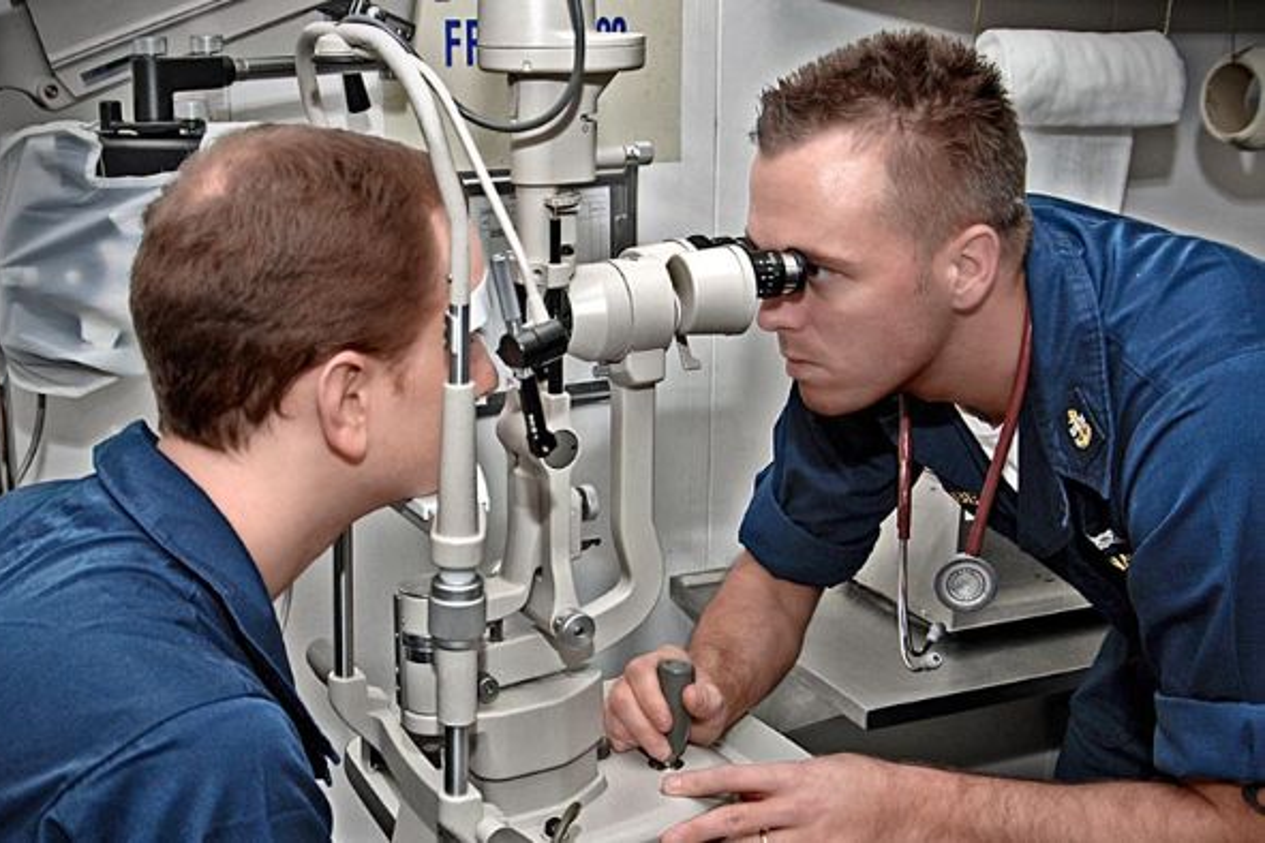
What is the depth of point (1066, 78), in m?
2.07
